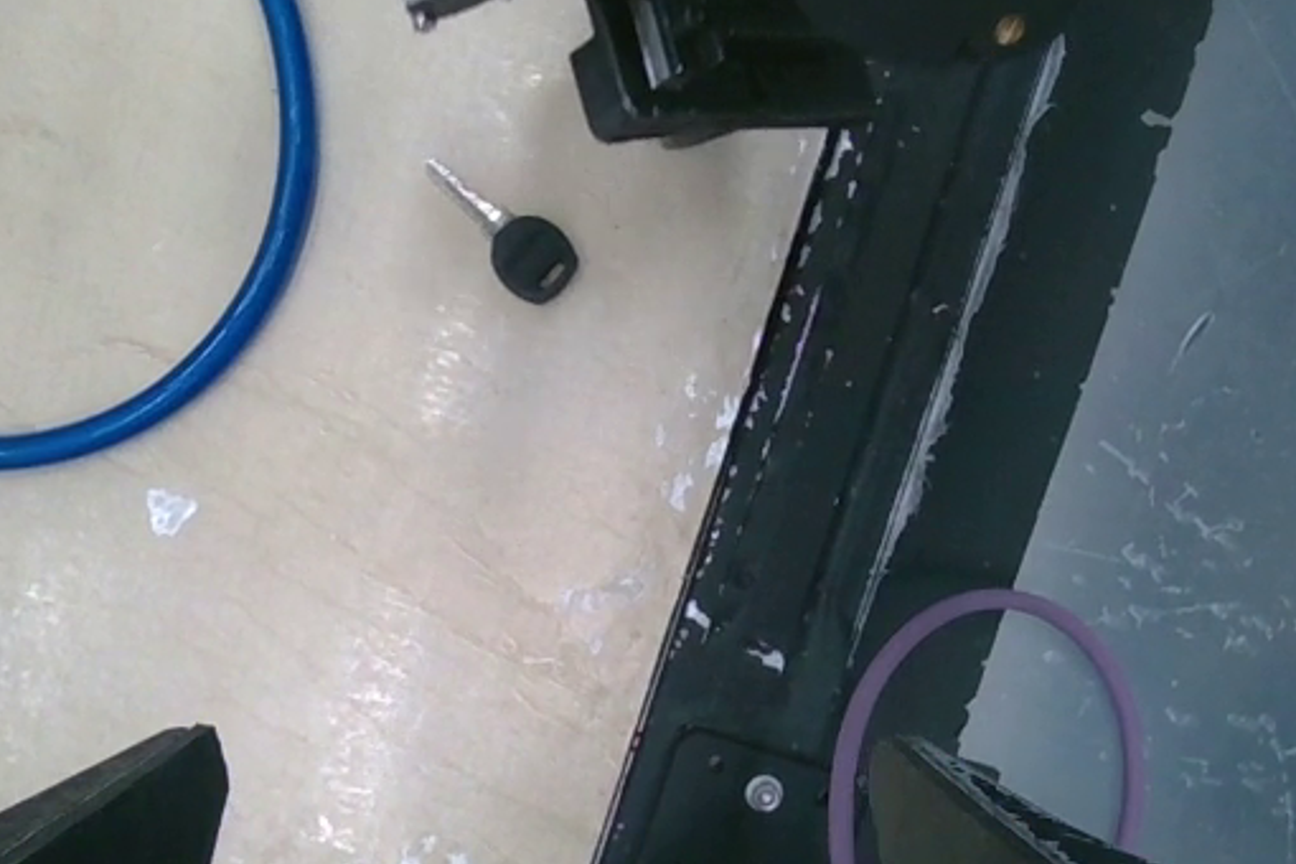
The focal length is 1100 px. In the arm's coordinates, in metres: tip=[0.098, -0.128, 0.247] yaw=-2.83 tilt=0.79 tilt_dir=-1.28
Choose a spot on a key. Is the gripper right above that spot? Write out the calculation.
Key: at (534, 252)
Where the gripper would land: (554, 613)
Gap right in the image ≈ -0.008 m
Gap up in the image ≈ 0.125 m
Image right, in the arm's axes = (cos(yaw), sin(yaw)) = (cos(-2.83), sin(-2.83)) = (-0.952, -0.307)
Image up, in the arm's axes = (-sin(yaw), cos(yaw)) = (0.307, -0.952)
Move = gap right × image right + gap up × image up = -0.008 × (-0.952, -0.307) + 0.125 × (0.307, -0.952) = (0.046, -0.117) m
Goal = tip + move = (0.098, -0.128) + (0.046, -0.117) = (0.144, -0.245) m
Length of the move = √(0.046² + (-0.117)²) = 0.126 m
Lined up (within 0.02 m)? 0.126 ≥ 0.02, so no
